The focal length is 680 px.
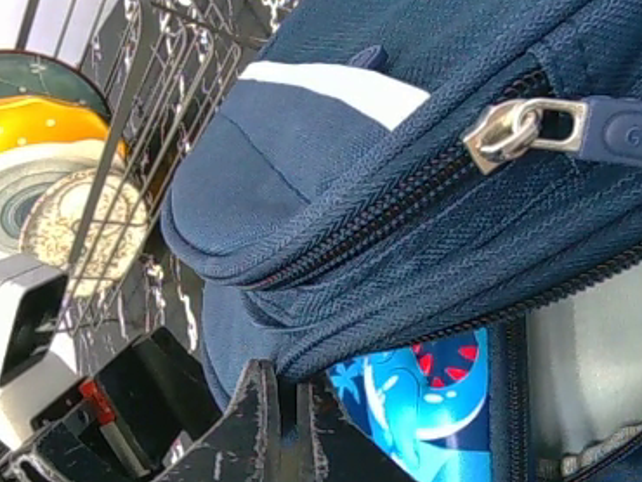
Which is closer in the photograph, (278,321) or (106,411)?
(278,321)

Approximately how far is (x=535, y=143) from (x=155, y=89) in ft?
2.105

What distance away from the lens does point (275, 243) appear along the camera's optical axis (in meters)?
0.126

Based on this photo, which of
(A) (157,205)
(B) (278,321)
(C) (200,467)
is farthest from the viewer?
(A) (157,205)

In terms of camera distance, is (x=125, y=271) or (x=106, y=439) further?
(x=125, y=271)

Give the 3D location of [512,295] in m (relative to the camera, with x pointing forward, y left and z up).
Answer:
(0.123, -0.035, -0.010)

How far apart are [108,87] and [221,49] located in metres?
0.230

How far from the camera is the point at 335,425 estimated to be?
107 millimetres

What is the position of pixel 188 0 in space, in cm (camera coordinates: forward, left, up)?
(66.3, 12.7, 22.9)

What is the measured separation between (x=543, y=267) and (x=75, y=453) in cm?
17.3

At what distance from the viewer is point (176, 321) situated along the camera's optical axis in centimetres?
64.5

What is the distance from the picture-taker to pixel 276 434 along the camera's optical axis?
0.104 meters

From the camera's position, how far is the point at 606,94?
11.2 centimetres

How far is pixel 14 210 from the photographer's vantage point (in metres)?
0.620

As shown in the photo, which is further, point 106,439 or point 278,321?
point 106,439

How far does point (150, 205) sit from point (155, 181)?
3.5 centimetres

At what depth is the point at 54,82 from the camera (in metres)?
0.652

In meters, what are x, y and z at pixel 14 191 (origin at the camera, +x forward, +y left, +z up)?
(0.602, 0.274, 0.044)

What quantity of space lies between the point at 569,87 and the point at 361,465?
0.068m

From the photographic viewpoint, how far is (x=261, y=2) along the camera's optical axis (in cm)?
56.9

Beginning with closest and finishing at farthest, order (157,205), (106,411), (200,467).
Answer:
(200,467) < (106,411) < (157,205)

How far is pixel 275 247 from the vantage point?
4.96 inches
